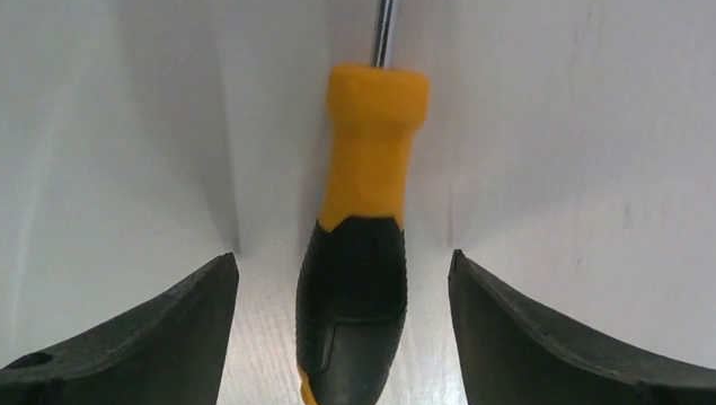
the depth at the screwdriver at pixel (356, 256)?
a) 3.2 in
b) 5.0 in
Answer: b) 5.0 in
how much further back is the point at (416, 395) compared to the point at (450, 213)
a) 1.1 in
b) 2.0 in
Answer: a) 1.1 in
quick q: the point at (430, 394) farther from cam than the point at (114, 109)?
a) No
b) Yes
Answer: b) Yes
